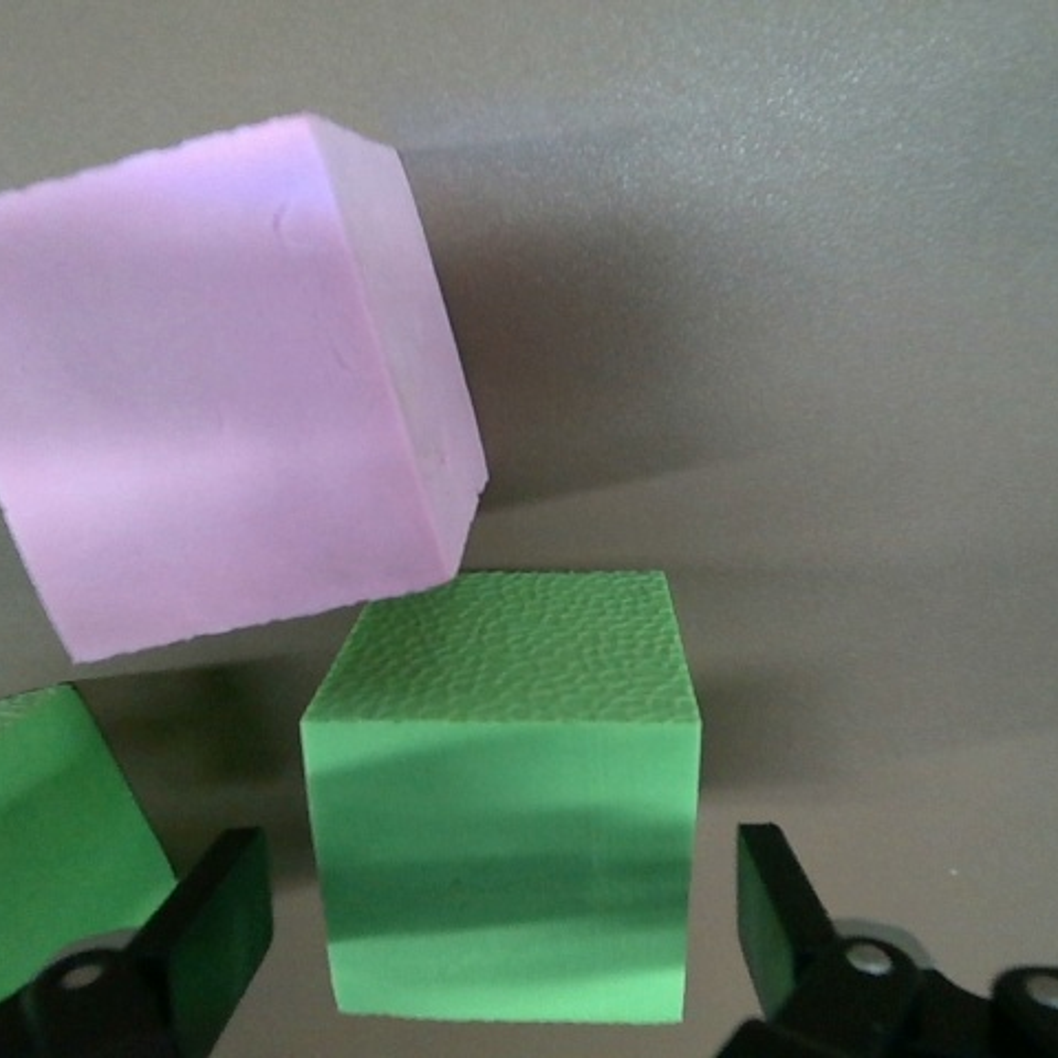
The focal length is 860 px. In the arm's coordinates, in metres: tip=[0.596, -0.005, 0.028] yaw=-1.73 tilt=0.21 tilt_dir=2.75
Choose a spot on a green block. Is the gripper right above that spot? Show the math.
Green block: at (505, 805)
Going straight down, the gripper lands at: (504, 842)
Error right in the image ≈ 0.003 m
Error up in the image ≈ 0.026 m
Image right, in the arm's axes = (cos(yaw), sin(yaw)) = (cos(-1.73), sin(-1.73)) = (-0.159, -0.987)
Image up, in the arm's axes = (-sin(yaw), cos(yaw)) = (0.987, -0.159)
Move = error right * image right + error up * image up = 0.003 * (-0.159, -0.987) + 0.026 * (0.987, -0.159) = (0.025, -0.007) m
New position = tip + move = (0.596, -0.005) + (0.025, -0.007) = (0.621, -0.012) m
Length of the move = sqrt(0.025^2 + (-0.007)^2) = 0.026 m
Lined up (within 0.02 m)? 0.026 >= 0.02, so no
